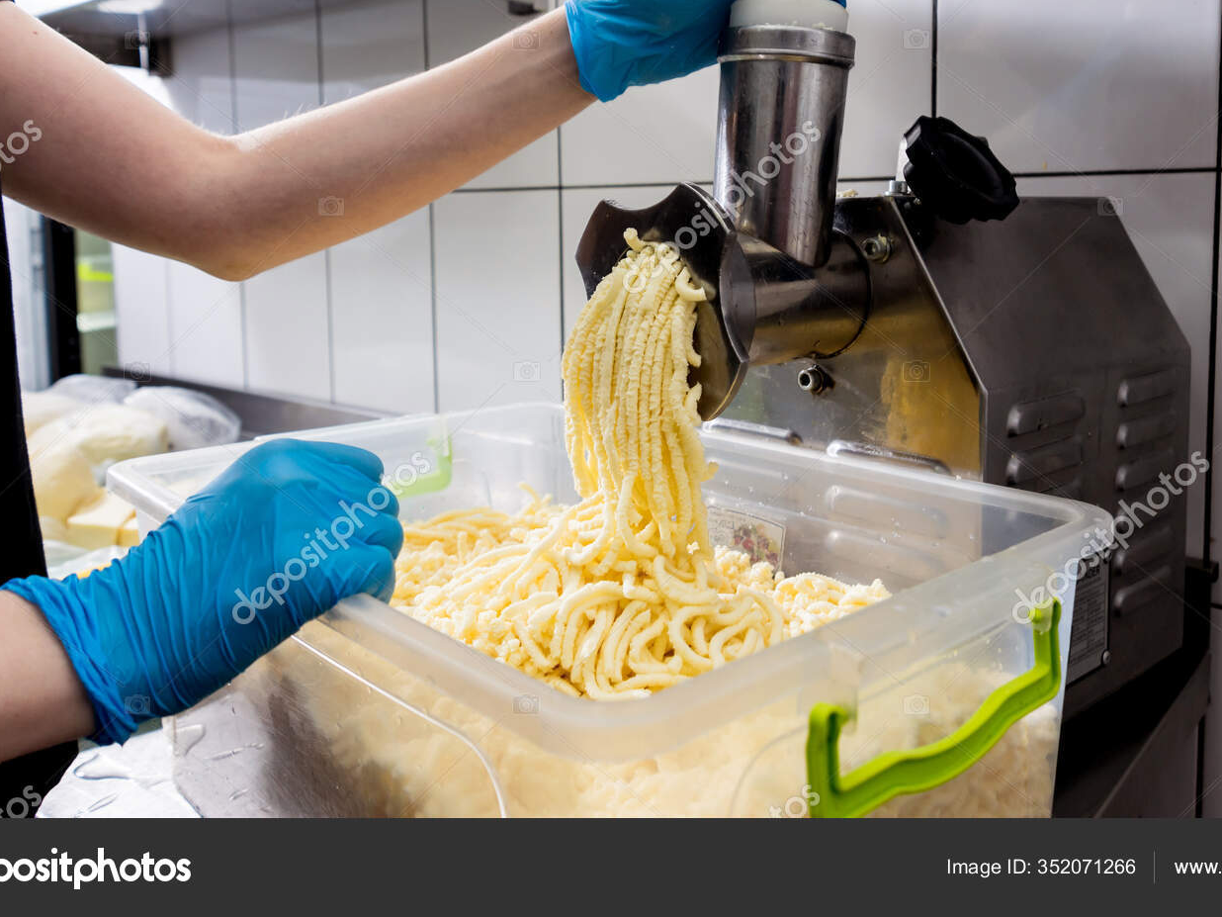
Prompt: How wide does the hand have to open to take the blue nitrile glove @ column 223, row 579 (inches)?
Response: 3.2in wide.

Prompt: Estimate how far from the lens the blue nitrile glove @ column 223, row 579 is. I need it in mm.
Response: About 627mm.

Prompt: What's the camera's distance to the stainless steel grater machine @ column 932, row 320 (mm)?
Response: 717mm, roughly.

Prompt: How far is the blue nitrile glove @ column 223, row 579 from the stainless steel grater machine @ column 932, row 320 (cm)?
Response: roughly 40.5cm

